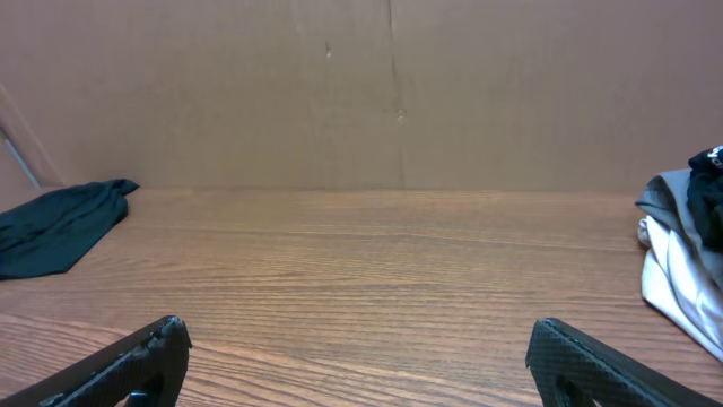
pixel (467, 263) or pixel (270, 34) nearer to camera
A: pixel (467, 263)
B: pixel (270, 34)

A

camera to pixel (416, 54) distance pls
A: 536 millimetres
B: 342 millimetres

A

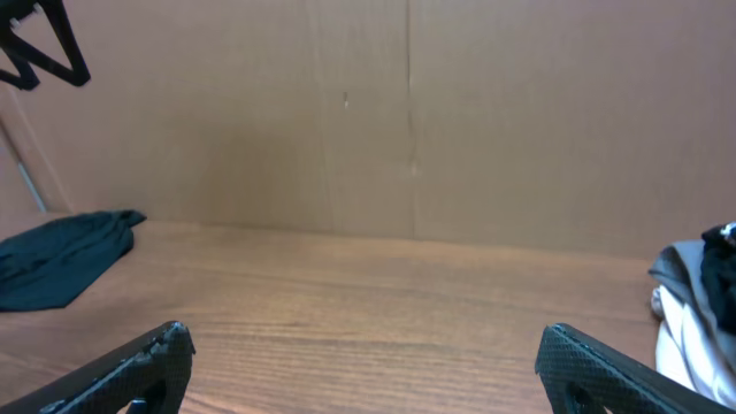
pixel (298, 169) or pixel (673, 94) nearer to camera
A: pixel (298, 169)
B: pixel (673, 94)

B

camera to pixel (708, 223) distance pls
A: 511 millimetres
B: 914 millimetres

A

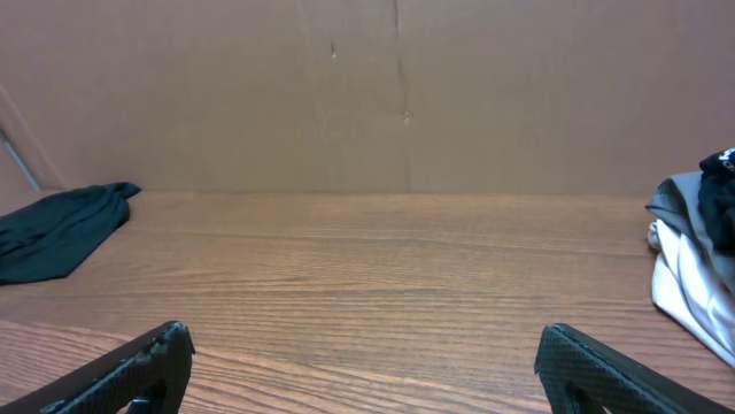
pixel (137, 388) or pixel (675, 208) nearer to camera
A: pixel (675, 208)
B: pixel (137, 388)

B

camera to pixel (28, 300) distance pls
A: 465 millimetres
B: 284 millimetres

A

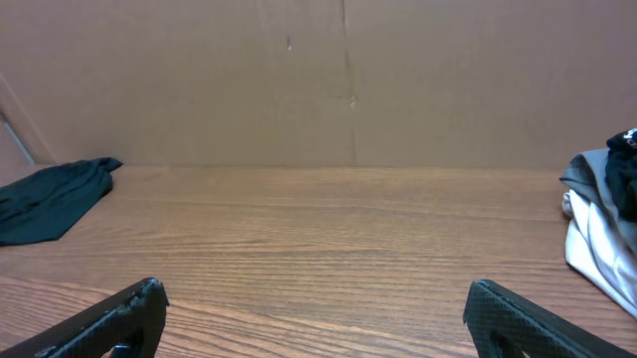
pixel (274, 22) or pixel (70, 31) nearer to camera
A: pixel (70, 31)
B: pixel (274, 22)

B

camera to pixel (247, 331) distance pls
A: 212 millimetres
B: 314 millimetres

B

